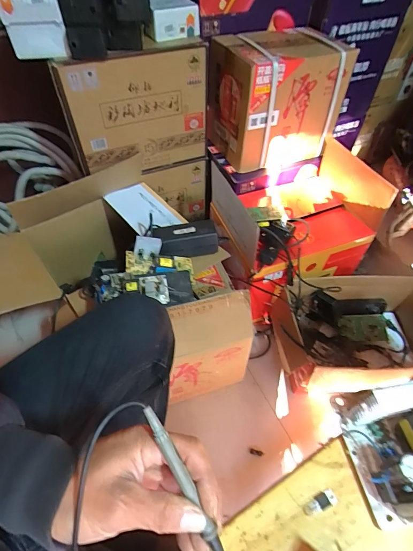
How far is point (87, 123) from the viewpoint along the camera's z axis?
834mm

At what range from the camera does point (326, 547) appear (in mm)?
254

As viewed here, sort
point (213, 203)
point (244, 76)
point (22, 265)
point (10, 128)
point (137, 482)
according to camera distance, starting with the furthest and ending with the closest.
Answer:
1. point (10, 128)
2. point (213, 203)
3. point (244, 76)
4. point (22, 265)
5. point (137, 482)

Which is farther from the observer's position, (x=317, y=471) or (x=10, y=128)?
(x=10, y=128)

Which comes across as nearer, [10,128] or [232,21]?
[232,21]

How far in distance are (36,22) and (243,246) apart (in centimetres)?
63.4

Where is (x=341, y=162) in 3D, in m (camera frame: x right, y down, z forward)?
(0.385, -0.323, 0.901)

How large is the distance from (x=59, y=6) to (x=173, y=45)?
250mm

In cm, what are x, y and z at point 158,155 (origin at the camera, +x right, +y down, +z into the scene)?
(-14.6, -36.6, 96.3)

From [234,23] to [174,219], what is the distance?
0.55m

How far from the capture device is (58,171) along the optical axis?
111.8 centimetres

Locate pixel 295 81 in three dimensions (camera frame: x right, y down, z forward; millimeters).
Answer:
(222, -486, 791)

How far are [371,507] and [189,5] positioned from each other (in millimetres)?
981

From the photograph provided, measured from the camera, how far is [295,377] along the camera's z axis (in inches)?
32.81

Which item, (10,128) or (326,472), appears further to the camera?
(10,128)

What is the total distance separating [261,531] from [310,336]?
2.472ft

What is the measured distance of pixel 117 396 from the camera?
0.46 meters

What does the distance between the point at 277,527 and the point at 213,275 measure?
525mm

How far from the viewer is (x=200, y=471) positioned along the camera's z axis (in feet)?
0.80

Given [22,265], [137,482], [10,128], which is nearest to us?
[137,482]

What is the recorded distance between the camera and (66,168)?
44.35 inches

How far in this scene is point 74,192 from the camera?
0.84 meters

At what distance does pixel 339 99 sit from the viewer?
889mm
